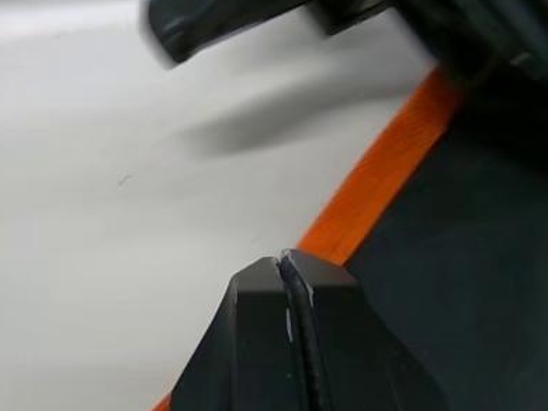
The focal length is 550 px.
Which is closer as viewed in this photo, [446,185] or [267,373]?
[267,373]

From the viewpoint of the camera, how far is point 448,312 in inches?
4.02

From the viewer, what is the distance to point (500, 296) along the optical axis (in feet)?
0.340

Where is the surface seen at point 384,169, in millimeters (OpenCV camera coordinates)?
(24, -8, 123)

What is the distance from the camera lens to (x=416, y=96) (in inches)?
5.17

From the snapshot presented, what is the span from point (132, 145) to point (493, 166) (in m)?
0.084

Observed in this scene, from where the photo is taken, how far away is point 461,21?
11.6 centimetres

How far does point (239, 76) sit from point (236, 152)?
3.0 cm

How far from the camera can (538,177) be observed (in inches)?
4.73

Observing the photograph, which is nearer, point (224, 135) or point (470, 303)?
point (470, 303)

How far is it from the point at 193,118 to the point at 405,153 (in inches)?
2.12

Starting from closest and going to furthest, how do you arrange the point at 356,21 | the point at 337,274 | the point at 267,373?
the point at 267,373
the point at 337,274
the point at 356,21

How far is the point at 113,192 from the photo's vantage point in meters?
0.126

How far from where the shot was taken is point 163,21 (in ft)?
0.361

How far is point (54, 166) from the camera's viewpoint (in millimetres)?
133

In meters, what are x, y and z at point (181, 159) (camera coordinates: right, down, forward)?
(-0.022, -0.011, 0.132)

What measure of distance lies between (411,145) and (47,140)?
0.090m

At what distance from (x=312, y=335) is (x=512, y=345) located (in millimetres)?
47

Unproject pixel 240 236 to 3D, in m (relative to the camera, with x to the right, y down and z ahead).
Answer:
(-0.007, 0.006, 0.113)

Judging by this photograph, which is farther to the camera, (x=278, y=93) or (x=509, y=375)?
(x=278, y=93)

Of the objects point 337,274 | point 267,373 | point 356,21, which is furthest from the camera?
point 356,21

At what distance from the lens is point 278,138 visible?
0.134 meters

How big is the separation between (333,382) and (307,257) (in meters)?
0.040
